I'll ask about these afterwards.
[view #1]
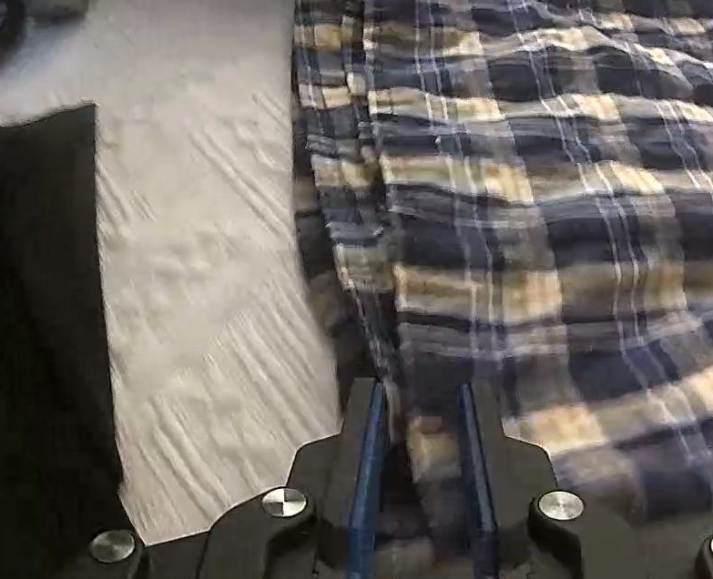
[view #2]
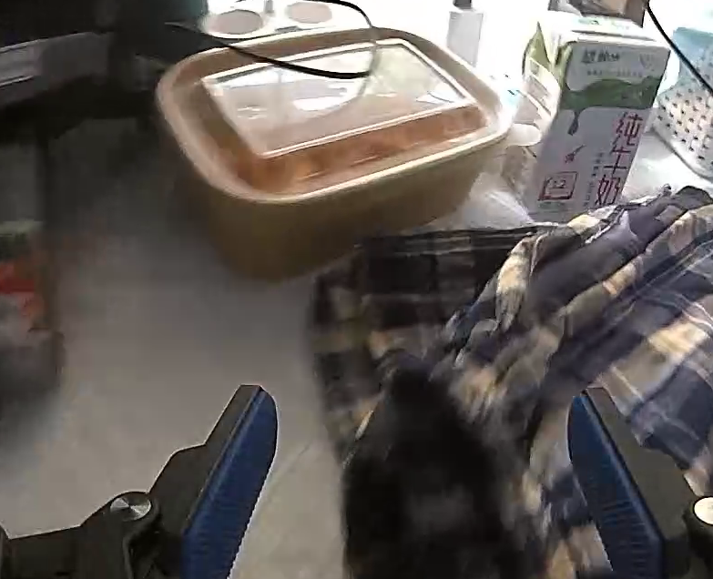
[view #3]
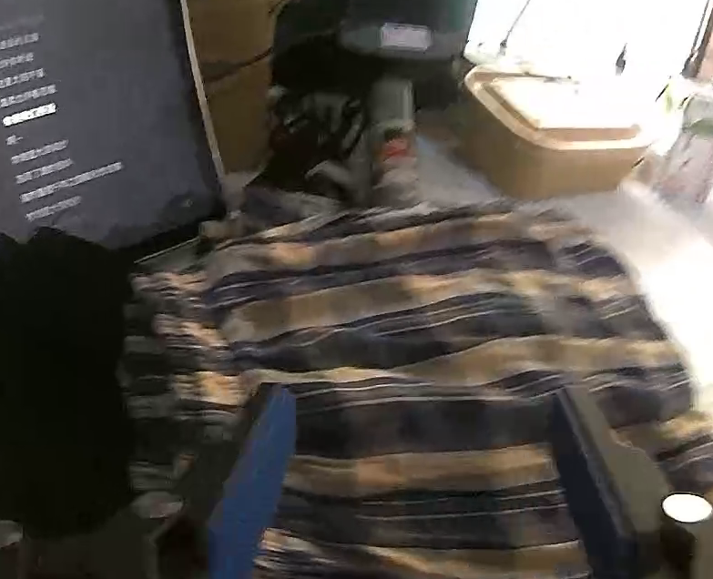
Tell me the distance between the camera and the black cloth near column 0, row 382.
0.192 metres
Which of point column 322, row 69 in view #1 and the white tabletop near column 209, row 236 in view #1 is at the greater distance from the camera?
point column 322, row 69 in view #1
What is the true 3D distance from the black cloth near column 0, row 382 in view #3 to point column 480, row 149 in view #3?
0.354 metres
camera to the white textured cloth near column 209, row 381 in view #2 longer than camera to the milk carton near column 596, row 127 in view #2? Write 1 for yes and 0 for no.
0
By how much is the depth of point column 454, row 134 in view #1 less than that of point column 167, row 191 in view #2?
0.109 metres
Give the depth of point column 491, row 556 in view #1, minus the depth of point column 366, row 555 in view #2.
-0.096 metres
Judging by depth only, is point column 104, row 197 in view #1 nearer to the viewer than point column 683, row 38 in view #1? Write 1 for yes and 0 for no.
1
